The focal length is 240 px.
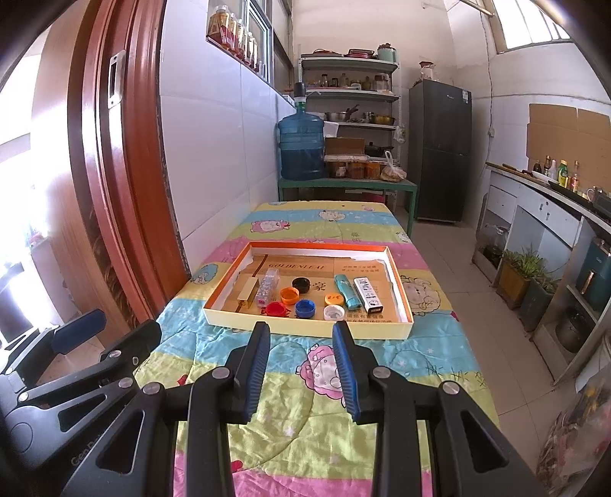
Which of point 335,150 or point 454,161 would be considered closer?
point 335,150

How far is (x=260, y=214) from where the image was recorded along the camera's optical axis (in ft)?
2.589

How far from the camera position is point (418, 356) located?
0.271 meters

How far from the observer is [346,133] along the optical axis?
7.148 feet

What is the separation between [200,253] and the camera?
1.659ft

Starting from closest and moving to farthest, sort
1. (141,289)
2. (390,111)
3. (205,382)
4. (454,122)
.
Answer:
(205,382) → (141,289) → (454,122) → (390,111)

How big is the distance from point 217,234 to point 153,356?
0.380 m

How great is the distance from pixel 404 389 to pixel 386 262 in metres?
0.418

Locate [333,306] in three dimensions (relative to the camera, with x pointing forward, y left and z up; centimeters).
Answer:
(35.0, -4.7, -5.9)

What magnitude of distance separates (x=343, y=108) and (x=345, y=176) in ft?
4.649

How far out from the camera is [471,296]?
1145 millimetres

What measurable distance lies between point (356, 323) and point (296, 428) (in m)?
0.150

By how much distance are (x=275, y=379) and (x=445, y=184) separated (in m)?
2.448

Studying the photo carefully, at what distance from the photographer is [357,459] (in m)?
0.166

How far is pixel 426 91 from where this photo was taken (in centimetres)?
148.8

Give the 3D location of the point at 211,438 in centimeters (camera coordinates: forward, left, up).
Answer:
(4.8, 2.5, -4.7)

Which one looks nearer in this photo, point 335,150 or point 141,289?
point 141,289

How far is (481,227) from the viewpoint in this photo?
1341 millimetres

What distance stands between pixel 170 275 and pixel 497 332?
1.403m

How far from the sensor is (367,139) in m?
2.201

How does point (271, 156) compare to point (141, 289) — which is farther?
point (271, 156)

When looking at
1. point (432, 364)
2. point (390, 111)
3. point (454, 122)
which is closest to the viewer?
point (432, 364)

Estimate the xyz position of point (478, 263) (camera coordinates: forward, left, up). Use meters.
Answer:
(1.375, -1.293, 0.027)
